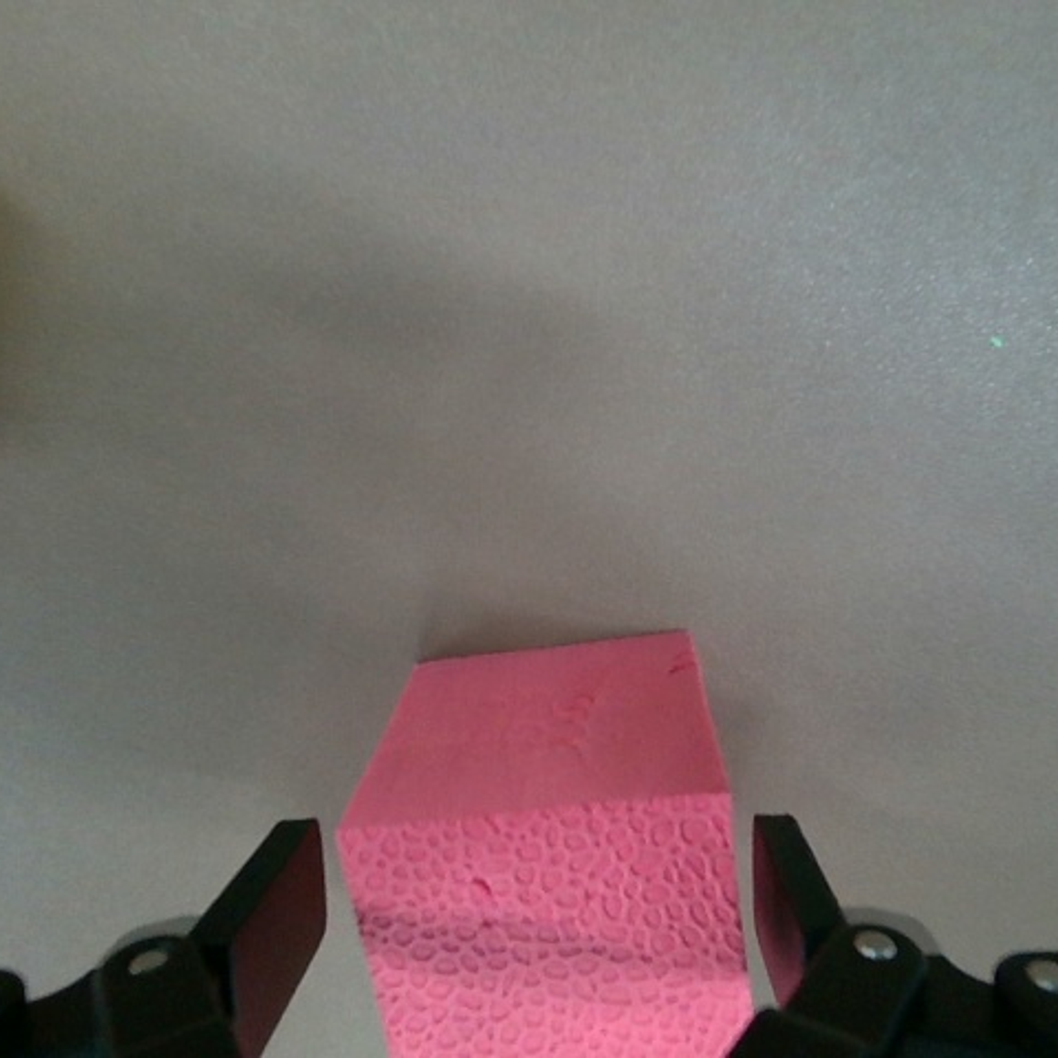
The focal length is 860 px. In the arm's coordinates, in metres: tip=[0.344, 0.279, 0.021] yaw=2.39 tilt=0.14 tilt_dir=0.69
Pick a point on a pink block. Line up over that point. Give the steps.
Pink block: at (536, 854)
Where the gripper would land: (537, 842)
Gap right in the image ≈ 0.004 m
Gap up in the image ≈ 0.024 m
Image right, in the arm's axes = (cos(yaw), sin(yaw)) = (cos(2.39), sin(2.39)) = (-0.731, 0.683)
Image up, in the arm's axes = (-sin(yaw), cos(yaw)) = (-0.683, -0.731)
Move = gap right × image right + gap up × image up = 0.004 × (-0.731, 0.683) + 0.024 × (-0.683, -0.731) = (-0.019, -0.015) m
Goal = tip + move = (0.344, 0.279) + (-0.019, -0.015) = (0.325, 0.264) m
Length of the move = √((-0.019)² + (-0.015)²) = 0.024 m
Lined up before moving (within 0.02 m)? 0.024 ≥ 0.02, so no
